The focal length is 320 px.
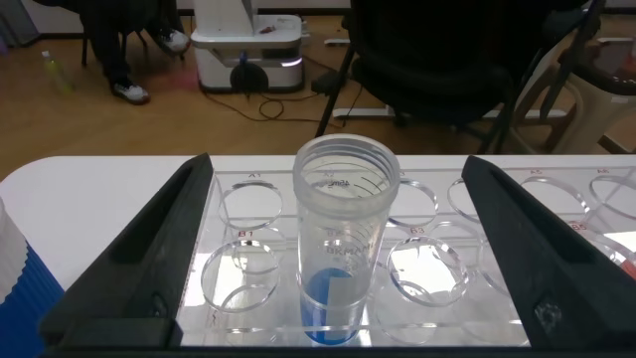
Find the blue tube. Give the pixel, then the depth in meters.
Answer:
(338,240), 0.090 meters

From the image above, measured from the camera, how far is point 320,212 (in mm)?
84

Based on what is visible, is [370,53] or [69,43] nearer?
[370,53]

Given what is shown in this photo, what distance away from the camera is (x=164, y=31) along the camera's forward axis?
1686 mm

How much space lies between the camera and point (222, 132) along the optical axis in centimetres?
150.3

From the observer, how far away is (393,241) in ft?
0.67

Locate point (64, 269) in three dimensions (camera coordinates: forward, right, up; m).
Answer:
(0.196, -0.154, -0.057)

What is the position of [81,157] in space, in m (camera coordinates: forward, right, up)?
(0.274, -0.198, 0.018)

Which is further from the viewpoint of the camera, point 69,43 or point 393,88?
point 69,43

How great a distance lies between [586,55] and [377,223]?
4.468 feet

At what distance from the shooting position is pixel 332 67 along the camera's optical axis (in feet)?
6.83

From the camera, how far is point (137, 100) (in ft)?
5.47

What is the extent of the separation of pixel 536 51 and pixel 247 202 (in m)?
0.81

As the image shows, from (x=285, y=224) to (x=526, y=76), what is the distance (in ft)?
2.75

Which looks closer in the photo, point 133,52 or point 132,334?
point 132,334

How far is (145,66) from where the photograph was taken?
2.03 m

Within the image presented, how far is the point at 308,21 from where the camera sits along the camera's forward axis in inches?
107.34

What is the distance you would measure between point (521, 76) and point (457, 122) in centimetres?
18.6
